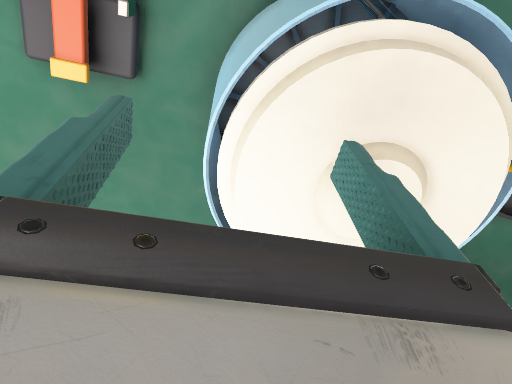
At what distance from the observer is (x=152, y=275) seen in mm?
61

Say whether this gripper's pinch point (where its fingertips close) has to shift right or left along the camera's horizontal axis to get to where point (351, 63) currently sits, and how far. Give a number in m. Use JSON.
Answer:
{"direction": "right", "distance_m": 0.065}

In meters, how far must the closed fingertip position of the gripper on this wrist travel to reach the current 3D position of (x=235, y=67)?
0.086

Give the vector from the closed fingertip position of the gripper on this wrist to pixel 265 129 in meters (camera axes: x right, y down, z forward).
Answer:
(0.015, -0.013, 0.037)

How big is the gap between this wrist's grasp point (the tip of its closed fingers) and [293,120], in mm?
50

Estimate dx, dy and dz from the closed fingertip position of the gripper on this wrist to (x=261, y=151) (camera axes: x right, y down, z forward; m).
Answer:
(0.013, 0.001, 0.045)

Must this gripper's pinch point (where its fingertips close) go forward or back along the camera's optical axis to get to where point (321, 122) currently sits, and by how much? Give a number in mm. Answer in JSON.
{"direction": "forward", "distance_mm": 34}

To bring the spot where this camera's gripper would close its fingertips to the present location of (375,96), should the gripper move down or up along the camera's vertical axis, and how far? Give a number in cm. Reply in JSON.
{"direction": "up", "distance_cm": 3.1}

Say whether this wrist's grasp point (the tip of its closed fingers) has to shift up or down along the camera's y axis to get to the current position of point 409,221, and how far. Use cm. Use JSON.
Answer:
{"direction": "down", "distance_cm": 3.8}

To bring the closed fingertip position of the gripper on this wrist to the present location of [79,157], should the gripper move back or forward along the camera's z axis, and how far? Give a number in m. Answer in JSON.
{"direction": "back", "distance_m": 0.073}

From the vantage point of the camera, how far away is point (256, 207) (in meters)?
0.250

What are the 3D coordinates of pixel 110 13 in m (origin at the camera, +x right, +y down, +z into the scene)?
(-0.141, -0.173, 0.331)

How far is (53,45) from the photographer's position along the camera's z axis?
0.343 metres

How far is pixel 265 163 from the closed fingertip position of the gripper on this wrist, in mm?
52

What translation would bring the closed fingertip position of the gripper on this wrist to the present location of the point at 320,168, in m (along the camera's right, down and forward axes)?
(0.053, 0.012, 0.048)

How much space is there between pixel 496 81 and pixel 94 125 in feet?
0.789

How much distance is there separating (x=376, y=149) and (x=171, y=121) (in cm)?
26.3

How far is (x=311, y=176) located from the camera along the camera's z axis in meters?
0.235

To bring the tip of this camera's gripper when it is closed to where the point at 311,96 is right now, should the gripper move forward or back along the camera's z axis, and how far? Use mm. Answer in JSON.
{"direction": "forward", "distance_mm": 27}

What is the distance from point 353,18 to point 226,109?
0.163 m
